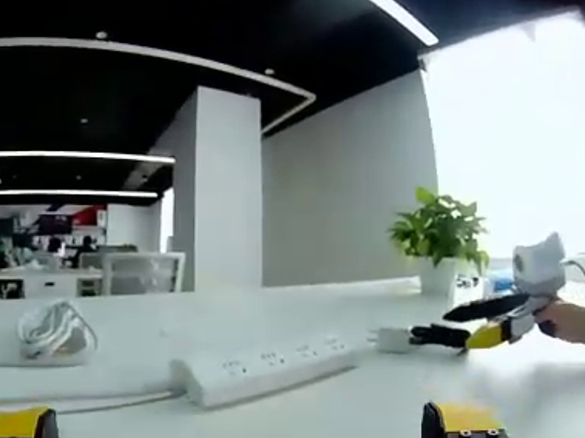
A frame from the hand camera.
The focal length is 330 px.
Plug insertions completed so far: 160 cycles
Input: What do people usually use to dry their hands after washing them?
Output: A towel
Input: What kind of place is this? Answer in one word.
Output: Office
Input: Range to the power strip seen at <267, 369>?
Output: 0.28m
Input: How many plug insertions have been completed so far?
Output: 160 cycles of plug insertion have been completed.
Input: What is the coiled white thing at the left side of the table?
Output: It looks like a bundled white cable.
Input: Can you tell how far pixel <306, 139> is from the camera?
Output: 3.48m
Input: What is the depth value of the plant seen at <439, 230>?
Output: 0.98m
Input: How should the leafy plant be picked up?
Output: Hold it by its pot and keep it upright so the leaves aren't crushed.
